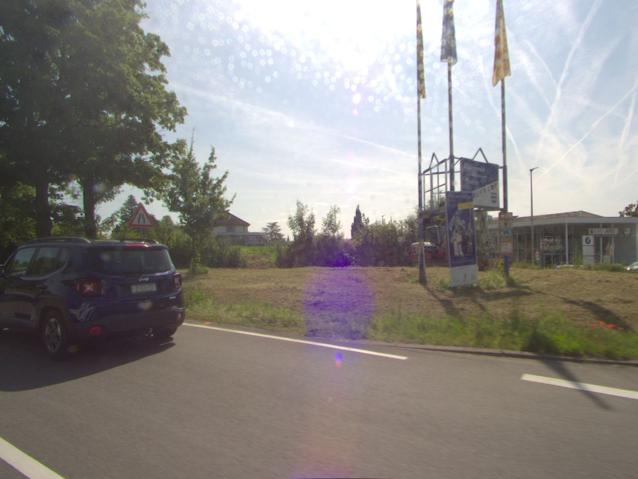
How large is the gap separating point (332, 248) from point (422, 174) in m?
13.6

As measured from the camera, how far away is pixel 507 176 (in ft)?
47.6

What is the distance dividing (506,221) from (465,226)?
2.79 m

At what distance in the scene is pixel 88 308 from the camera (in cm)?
500

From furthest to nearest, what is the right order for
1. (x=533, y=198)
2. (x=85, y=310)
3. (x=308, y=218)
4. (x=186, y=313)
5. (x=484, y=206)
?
(x=308, y=218), (x=533, y=198), (x=484, y=206), (x=186, y=313), (x=85, y=310)

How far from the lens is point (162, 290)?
222 inches

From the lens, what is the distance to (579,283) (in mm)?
12627

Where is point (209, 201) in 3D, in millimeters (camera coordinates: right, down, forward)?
(-5109, -1685, 18682)

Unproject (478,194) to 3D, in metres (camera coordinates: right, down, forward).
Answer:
(5.64, -1.53, 13.53)

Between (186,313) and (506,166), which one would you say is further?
(506,166)

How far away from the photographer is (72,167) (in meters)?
20.1

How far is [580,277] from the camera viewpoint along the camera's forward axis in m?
14.3

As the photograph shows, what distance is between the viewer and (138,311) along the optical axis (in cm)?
526

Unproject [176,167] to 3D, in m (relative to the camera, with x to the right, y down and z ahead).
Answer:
(-7.77, -3.77, 22.03)

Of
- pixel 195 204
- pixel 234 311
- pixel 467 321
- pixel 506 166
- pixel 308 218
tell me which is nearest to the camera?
pixel 467 321

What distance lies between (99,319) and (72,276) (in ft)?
2.89

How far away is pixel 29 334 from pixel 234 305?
3856mm

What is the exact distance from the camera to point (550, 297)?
995cm

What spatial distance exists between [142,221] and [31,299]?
6.97 metres

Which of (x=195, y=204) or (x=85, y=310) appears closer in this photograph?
(x=85, y=310)

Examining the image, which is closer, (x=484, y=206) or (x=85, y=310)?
(x=85, y=310)

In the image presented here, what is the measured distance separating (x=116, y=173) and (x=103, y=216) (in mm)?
10290

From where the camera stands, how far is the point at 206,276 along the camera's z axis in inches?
761
